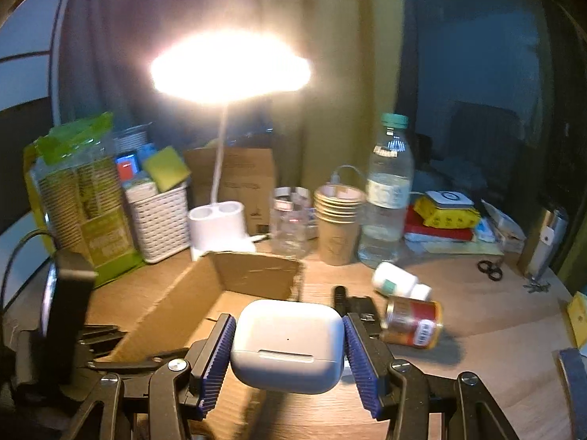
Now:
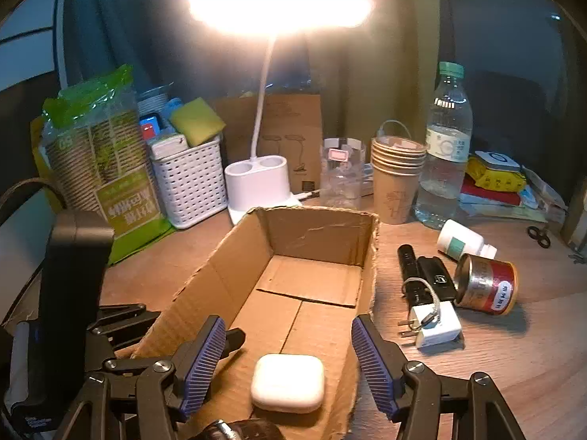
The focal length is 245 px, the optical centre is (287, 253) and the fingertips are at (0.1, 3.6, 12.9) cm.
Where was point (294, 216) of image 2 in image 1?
[238, 260]
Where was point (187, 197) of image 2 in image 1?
[155, 236]
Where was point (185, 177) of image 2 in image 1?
[155, 218]
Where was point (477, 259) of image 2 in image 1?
[399, 300]
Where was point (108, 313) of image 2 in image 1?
[88, 330]
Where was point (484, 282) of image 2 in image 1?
[404, 321]
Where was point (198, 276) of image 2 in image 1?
[158, 306]
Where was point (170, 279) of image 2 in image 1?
[138, 306]
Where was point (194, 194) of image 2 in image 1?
[162, 233]
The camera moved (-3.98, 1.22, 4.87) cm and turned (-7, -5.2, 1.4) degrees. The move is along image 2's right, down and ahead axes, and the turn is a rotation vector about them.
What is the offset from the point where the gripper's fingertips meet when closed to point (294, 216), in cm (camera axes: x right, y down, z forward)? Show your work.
Same point in image 1: (238, 260)
Lens distortion: small
Without the rotation = (238, 260) rotated by (7, 5.2, -1.4) degrees = (260, 231)
Disparity in x = 260 - 294 = -34 px
Pixels from centre = 260 - 287 = -27 px
Depth = (focal length * move right - pixels from centre * move ahead) / disparity = (245 * (-3.98) - (-27) * 4.87) / (-34) = (-975.1 - (-131.49)) / (-34) = -843.61 / (-34) = 24.8 cm
Right of the camera = (x - centre x) * depth / focal length = (294 - 287) * 24.8 / 245 = 0.7 cm
Down from the camera = (y - centre y) * depth / focal length = (216 - 253) * 24.8 / 245 = -3.7 cm
Offset = (right, down, depth) - fingertips = (0.7, -3.7, 24.8) - (0.1, 3.6, 12.9) = (0.6, -7.3, 11.9) cm
Would the fingertips close on that exact spot? no
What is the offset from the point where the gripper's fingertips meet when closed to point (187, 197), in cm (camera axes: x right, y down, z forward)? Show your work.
Same point in image 1: (155, 236)
Lens distortion: too large to triangulate
Depth: about 31.9 cm
Right of the camera: about -14.3 cm
Down from the camera: about -8.0 cm
Offset = (right, down, depth) - fingertips = (-14.3, -8.0, 31.9) - (0.1, 3.6, 12.9) = (-14.4, -11.6, 19.0) cm
Would the fingertips close on that exact spot? no
